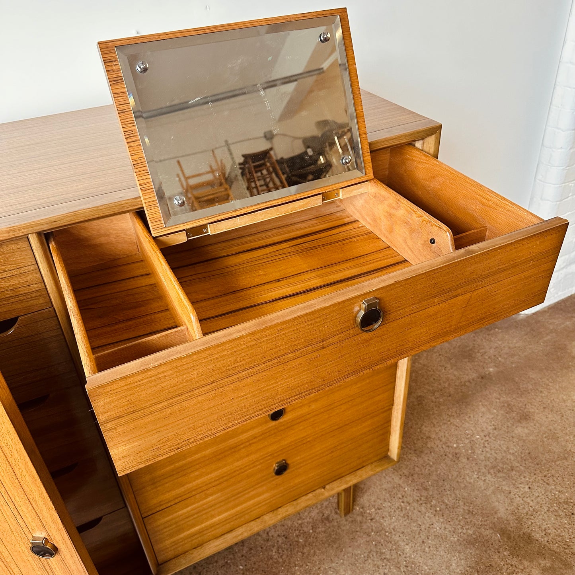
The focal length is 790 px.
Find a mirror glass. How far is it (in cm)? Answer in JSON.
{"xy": [244, 114], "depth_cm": 102.4}
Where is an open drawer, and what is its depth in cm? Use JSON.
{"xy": [288, 301], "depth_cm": 104.7}
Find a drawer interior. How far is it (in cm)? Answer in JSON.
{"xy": [258, 259], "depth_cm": 112.9}
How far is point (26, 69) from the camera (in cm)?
125.0
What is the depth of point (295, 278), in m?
1.089
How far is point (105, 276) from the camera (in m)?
1.096
